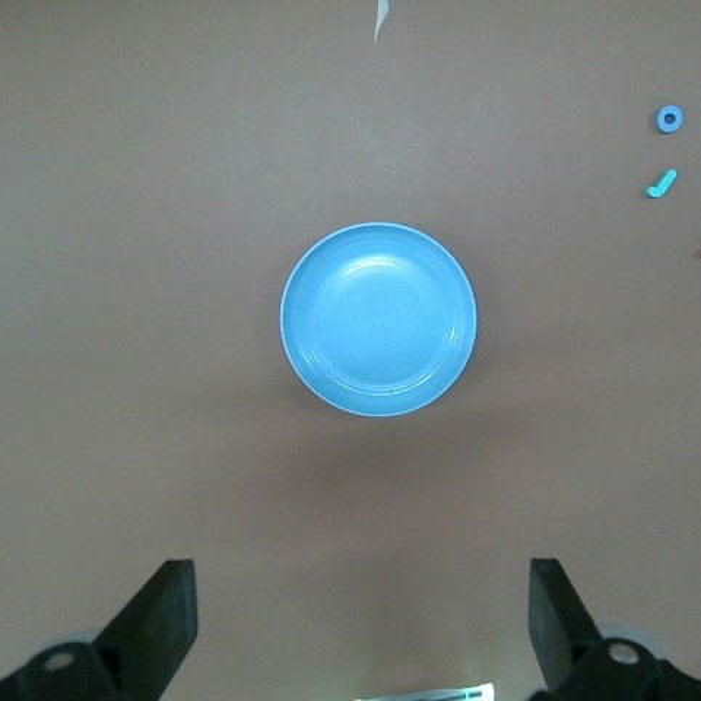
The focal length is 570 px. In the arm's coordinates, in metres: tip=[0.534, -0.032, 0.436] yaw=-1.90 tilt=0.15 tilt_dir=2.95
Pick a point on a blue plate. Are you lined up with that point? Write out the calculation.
Blue plate: at (377, 317)
Going straight down, the gripper lands at: (381, 320)
Error right in the image ≈ -0.005 m
Error up in the image ≈ 0.002 m
Image right, in the arm's axes = (cos(yaw), sin(yaw)) = (cos(-1.90), sin(-1.90)) = (-0.323, -0.946)
Image up, in the arm's axes = (-sin(yaw), cos(yaw)) = (0.946, -0.323)
Move = error right × image right + error up × image up = -0.005 × (-0.323, -0.946) + 0.002 × (0.946, -0.323) = (0.004, 0.004) m
Target = tip + move = (0.534, -0.032) + (0.004, 0.004) = (0.538, -0.028) m
Distance to move = √(0.004² + 0.004²) = 0.006 m
Lined up (within 0.02 m)? 0.006 < 0.02, so yes
